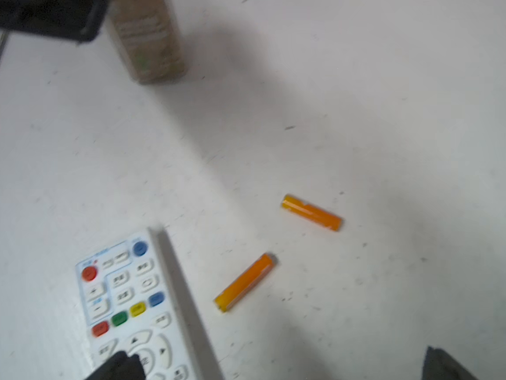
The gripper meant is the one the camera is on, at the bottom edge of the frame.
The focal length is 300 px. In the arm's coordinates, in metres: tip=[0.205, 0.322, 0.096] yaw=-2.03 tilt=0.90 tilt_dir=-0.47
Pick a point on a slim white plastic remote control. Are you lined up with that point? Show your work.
Slim white plastic remote control: at (134, 319)
Spot straight below the gripper: (275, 354)
Gap right in the picture ≈ -0.080 m
Gap up in the picture ≈ 0.018 m
Picture right, in the arm's axes = (cos(yaw), sin(yaw)) = (cos(-2.03), sin(-2.03)) = (-0.443, -0.896)
Picture up, in the arm's axes = (-sin(yaw), cos(yaw)) = (0.896, -0.443)
Move = gap right × picture right + gap up × picture up = -0.080 × (-0.443, -0.896) + 0.018 × (0.896, -0.443) = (0.052, 0.064) m
New position = tip + move = (0.205, 0.322) + (0.052, 0.064) = (0.257, 0.386) m
Length of the move = √(0.052² + 0.064²) = 0.082 m
Lined up (within 0.02 m)? 0.082 ≥ 0.02, so no
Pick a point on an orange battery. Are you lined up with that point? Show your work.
Orange battery: at (236, 290)
Spot straight below the gripper: (275, 354)
Gap right in the picture ≈ -0.024 m
Gap up in the picture ≈ 0.034 m
Picture right, in the arm's axes = (cos(yaw), sin(yaw)) = (cos(-2.03), sin(-2.03)) = (-0.443, -0.896)
Picture up, in the arm's axes = (-sin(yaw), cos(yaw)) = (0.896, -0.443)
Move = gap right × picture right + gap up × picture up = -0.024 × (-0.443, -0.896) + 0.034 × (0.896, -0.443) = (0.041, 0.006) m
New position = tip + move = (0.205, 0.322) + (0.041, 0.006) = (0.246, 0.328) m
Length of the move = √(0.041² + 0.006²) = 0.041 m
Lined up (within 0.02 m)? 0.041 ≥ 0.02, so no
